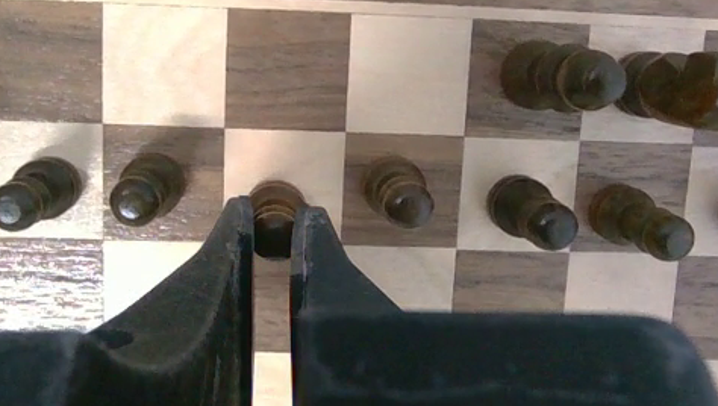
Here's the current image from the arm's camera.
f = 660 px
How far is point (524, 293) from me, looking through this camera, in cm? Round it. 18 centimeters.
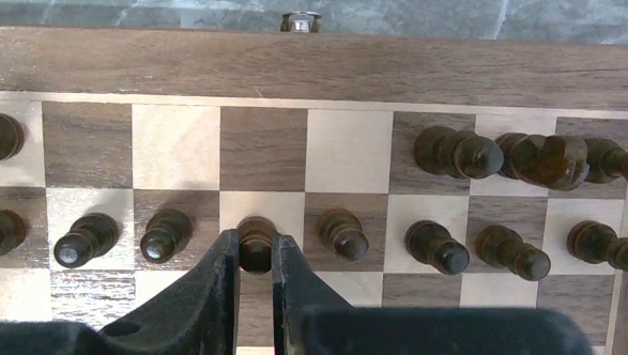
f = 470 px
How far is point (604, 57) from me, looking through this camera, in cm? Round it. 18 centimeters.
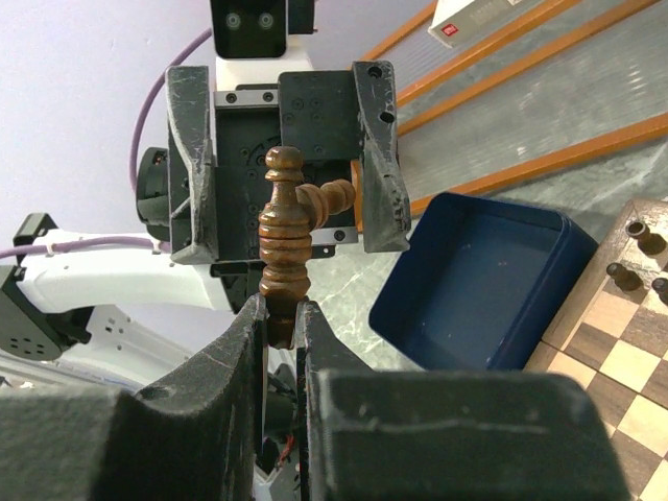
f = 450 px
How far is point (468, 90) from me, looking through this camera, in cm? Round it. 68 centimeters.
